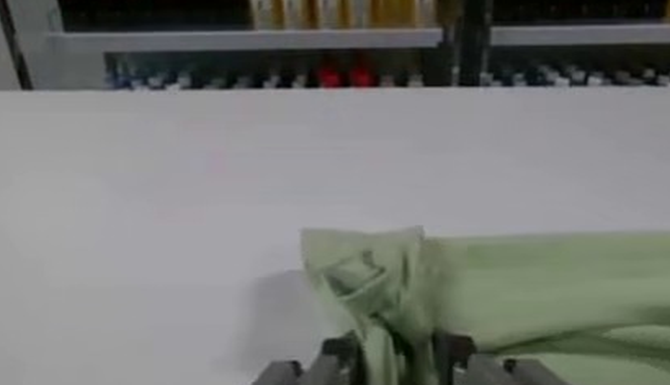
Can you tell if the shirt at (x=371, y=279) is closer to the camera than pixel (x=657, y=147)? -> yes
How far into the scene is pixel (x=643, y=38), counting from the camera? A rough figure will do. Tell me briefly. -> Roughly 1.23 m.
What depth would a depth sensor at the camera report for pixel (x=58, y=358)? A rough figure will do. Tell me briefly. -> About 0.24 m from the camera.
